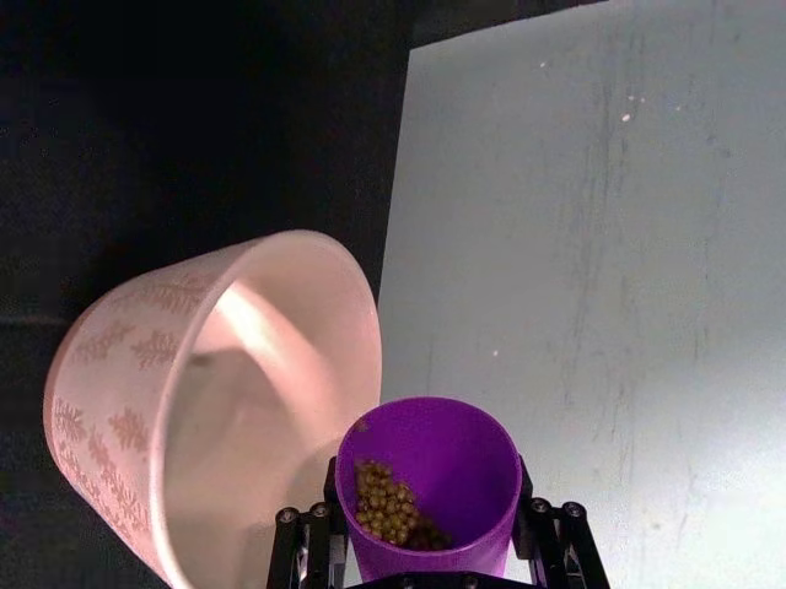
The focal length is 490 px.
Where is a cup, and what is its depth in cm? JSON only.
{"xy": [209, 385], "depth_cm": 22.3}
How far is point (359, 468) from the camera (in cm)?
15.4
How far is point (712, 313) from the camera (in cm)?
56.0
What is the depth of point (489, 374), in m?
0.650
